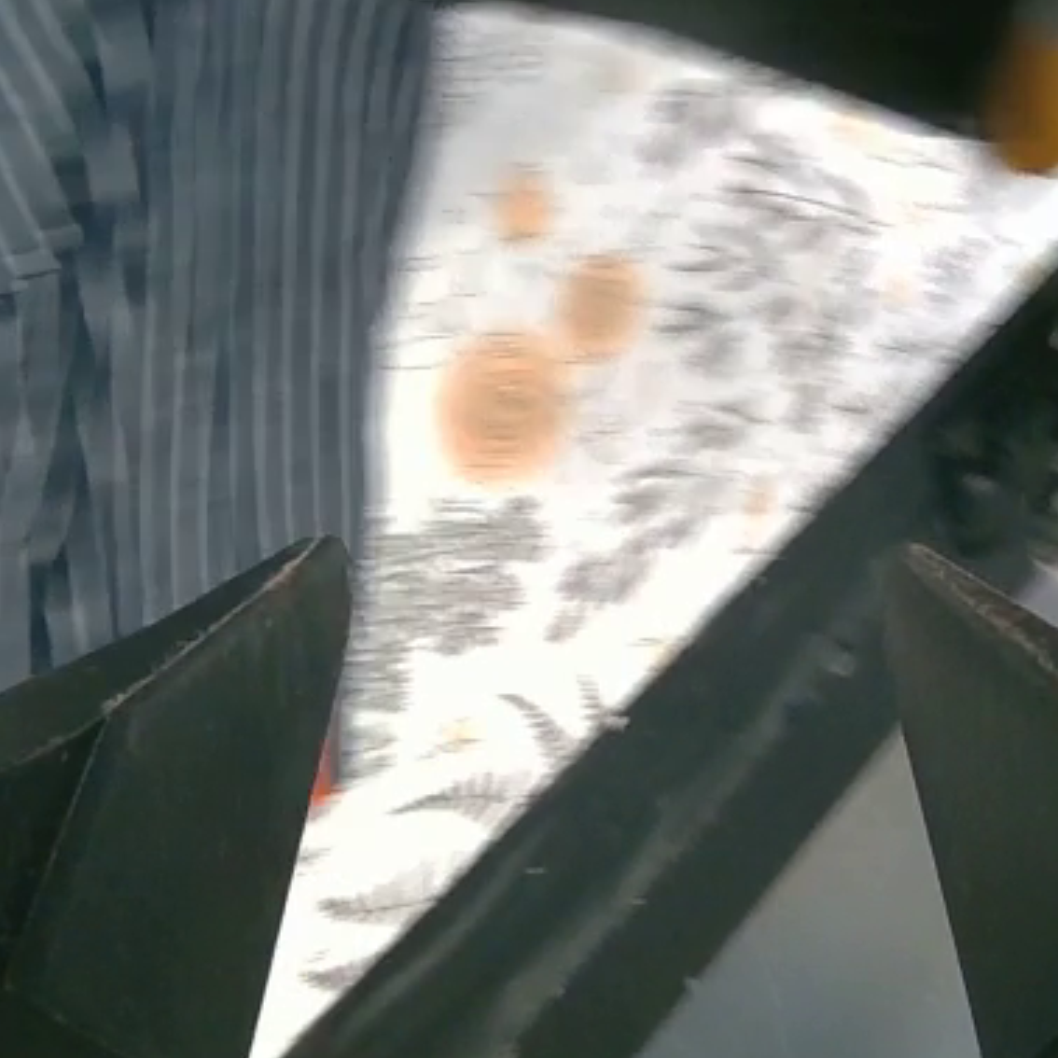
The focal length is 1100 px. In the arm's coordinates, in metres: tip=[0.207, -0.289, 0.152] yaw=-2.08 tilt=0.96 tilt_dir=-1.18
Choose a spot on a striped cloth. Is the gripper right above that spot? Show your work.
Striped cloth: pixel (180, 18)
Going straight down, the gripper lands at: (227, 436)
Error right in the image ~ -0.008 m
Error up in the image ~ 0.088 m
Image right, in the arm's axes = (cos(yaw), sin(yaw)) = (cos(-2.08), sin(-2.08)) = (-0.487, -0.873)
Image up, in the arm's axes = (-sin(yaw), cos(yaw)) = (0.873, -0.487)
Move = error right * image right + error up * image up = -0.008 * (-0.487, -0.873) + 0.088 * (0.873, -0.487) = (0.081, -0.036) m
New position = tip + move = (0.207, -0.289) + (0.081, -0.036) = (0.288, -0.325) m
Distance to move = sqrt(0.081**2 + (-0.036)**2) = 0.089 m
Lined up (within 0.02 m)? 0.089 >= 0.02, so no
